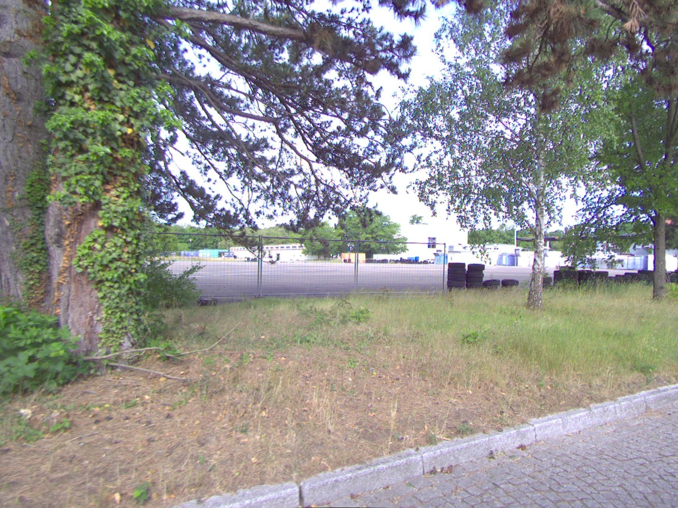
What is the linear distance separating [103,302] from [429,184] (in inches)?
340

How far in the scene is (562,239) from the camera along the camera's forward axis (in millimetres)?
16338

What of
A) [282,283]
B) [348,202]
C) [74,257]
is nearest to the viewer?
[74,257]

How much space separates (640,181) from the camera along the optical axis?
1174cm

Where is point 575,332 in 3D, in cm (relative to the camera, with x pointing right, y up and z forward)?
(351, -112, 615)

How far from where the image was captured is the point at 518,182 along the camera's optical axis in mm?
12507

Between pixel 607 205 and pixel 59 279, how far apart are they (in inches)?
666

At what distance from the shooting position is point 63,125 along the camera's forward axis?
143 inches

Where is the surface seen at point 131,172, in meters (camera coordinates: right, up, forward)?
(-1.97, 0.75, 3.99)

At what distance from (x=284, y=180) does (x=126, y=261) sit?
6642 mm

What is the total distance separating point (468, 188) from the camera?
12698 millimetres

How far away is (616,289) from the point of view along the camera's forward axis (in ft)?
46.4

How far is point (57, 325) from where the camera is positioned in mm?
3798

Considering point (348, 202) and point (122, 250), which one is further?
point (348, 202)

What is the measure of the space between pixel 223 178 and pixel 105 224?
714cm

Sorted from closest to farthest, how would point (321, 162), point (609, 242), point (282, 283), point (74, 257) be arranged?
point (74, 257), point (321, 162), point (609, 242), point (282, 283)

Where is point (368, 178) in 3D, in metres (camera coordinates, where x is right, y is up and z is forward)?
(0.77, 1.87, 10.68)

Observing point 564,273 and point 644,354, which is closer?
point 644,354

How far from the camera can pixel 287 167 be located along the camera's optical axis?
10.3 meters

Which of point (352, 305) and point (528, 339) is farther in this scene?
point (352, 305)

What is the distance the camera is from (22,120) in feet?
18.8

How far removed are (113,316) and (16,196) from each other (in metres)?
2.79

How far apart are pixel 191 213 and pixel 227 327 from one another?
5.30m
